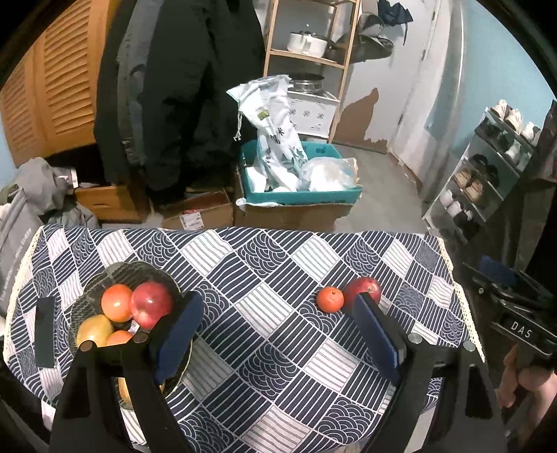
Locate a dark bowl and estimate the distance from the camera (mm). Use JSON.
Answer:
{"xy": [146, 270], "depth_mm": 318}

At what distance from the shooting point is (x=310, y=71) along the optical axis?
2.524 feet

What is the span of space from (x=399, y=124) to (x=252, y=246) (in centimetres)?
185.9

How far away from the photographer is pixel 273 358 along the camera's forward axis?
0.28 m

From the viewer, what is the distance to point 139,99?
0.37m

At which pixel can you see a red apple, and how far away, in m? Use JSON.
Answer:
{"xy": [151, 304], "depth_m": 0.248}

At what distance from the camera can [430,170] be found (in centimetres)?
121.6

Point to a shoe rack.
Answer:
(487, 167)

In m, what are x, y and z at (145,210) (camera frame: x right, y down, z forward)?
(-0.586, -0.110, 0.818)

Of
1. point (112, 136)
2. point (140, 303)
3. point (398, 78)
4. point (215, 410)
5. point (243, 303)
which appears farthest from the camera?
point (398, 78)

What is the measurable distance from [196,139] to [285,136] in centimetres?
27.6

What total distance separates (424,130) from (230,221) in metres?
1.67

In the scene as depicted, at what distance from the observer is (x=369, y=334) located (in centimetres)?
8.6

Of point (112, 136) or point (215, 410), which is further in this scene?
point (112, 136)

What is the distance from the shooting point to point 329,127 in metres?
0.73

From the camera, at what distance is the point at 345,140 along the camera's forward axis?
1.63 meters

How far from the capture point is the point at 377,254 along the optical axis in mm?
433

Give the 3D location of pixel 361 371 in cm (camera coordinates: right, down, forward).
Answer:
(13.9, 22.6, 28.1)

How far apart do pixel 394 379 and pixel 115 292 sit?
1.184 ft

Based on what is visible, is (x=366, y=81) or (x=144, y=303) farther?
(x=366, y=81)
